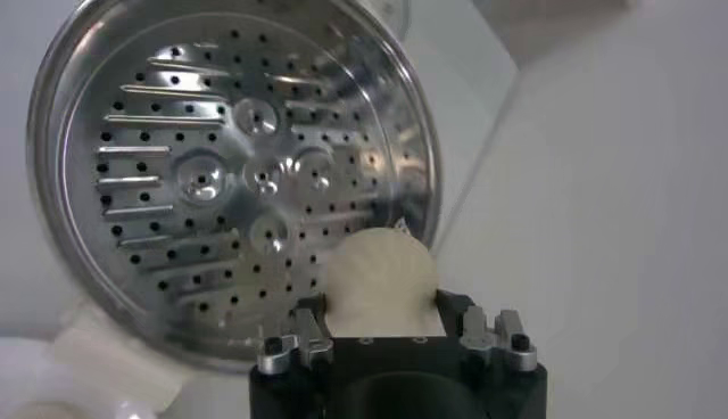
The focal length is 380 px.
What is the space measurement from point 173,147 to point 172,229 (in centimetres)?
6.5

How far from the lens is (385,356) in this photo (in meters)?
0.15

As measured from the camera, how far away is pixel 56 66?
20.4 centimetres

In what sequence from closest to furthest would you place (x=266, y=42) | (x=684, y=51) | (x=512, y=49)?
1. (x=266, y=42)
2. (x=684, y=51)
3. (x=512, y=49)

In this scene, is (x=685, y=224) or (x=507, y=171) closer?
(x=685, y=224)

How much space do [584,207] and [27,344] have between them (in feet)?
2.06

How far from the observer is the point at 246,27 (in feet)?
1.08

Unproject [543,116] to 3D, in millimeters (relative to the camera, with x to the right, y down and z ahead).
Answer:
(314, -177, 664)

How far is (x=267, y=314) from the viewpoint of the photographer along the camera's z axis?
33.4cm

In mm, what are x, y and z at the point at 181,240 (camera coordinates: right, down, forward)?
(-149, 20, 300)

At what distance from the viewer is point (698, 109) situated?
1.523 feet

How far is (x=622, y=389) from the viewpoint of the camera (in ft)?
1.16

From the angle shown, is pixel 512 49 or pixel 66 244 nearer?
pixel 66 244

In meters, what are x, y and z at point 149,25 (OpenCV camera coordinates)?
(-0.164, -0.144, 0.280)

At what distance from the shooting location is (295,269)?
34.8 centimetres

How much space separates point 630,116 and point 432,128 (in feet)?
1.21

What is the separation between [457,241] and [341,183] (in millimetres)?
322

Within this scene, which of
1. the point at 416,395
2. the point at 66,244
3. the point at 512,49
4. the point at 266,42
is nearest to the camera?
the point at 416,395

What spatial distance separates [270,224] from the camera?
33.7 centimetres

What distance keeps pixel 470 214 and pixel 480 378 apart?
523mm

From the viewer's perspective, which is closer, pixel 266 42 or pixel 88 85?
pixel 88 85

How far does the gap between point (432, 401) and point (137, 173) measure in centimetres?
26.9

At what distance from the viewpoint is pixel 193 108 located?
30.7 centimetres
